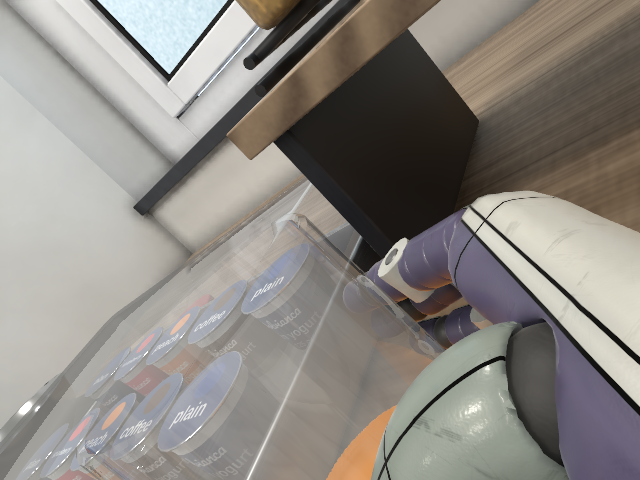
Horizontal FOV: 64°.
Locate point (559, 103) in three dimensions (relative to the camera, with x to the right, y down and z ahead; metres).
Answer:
(0.188, -0.107, 0.404)

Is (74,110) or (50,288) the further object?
(74,110)

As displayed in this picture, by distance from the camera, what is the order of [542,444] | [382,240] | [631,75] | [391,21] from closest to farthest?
[542,444], [391,21], [382,240], [631,75]

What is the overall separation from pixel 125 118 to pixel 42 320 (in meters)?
0.621

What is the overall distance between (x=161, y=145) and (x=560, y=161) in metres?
1.236

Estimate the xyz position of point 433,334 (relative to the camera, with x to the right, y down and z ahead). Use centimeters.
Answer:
(4.4, 3.7, 20.0)

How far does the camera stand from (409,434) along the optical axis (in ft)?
0.284

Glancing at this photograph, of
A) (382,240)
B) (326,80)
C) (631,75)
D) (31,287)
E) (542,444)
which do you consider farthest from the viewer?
(31,287)

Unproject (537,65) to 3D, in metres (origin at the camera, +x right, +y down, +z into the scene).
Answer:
(0.213, -0.171, 0.503)

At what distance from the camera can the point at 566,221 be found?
0.096m

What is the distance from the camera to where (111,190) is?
1209 millimetres

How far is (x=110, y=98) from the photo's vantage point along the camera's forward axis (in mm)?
1362

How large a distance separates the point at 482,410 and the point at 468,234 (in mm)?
49

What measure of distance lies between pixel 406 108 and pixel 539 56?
205 millimetres

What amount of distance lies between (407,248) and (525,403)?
0.085 metres

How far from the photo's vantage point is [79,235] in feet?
3.658

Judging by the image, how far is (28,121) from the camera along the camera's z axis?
113.8 centimetres

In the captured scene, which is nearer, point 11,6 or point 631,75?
point 631,75

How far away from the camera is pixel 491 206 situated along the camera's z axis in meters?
0.117

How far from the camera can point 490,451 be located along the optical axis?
3.00 inches

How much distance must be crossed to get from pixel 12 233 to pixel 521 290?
1139 mm

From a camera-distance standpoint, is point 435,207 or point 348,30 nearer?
point 348,30

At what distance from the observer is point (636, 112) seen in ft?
1.035
